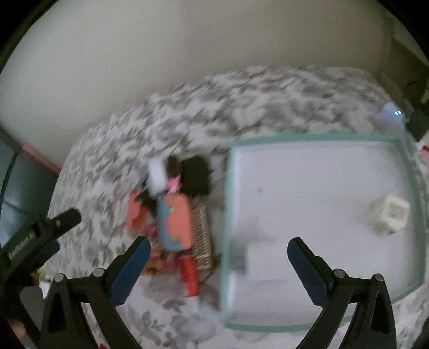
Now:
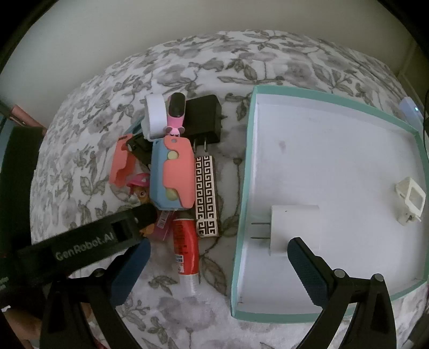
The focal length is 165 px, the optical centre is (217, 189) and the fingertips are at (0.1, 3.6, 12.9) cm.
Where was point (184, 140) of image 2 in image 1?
[181, 196]
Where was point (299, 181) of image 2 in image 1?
[275, 220]
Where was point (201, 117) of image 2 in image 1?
[193, 175]
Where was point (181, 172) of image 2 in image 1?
[180, 223]
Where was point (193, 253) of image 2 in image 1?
[195, 281]
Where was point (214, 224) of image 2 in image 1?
[209, 259]
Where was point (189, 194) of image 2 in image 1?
[187, 239]
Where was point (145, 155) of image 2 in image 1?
[153, 208]
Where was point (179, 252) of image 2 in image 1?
[184, 281]
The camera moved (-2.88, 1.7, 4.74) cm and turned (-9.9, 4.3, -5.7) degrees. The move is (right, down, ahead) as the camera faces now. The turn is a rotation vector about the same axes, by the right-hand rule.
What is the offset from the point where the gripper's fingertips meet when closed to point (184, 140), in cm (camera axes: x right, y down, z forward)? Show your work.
Match in image 1: (181, 196)
Lens distortion: too large to triangulate
Depth by eye ≈ 15.4 cm
Right of the camera ≈ -3.2 cm
Down from the camera ≈ -4.8 cm
Offset = (right, down, depth) − fingertips = (-3.2, -4.8, 15.4) − (0.1, 3.6, 12.9) = (-3.3, -8.4, 2.5) cm
If I closed now, would that point be between the fingertips? no
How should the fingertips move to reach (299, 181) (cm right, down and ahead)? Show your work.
Match in image 1: (275, 220)
Lens distortion: too large to triangulate
Depth by eye ≈ 14.8 cm
Right of the camera ≈ 8.1 cm
Down from the camera ≈ -0.7 cm
Offset = (right, down, depth) − fingertips = (8.1, -0.7, 14.8) − (0.1, 3.6, 12.9) = (8.0, -4.3, 1.9) cm
If I closed now, would that point be between the fingertips? no
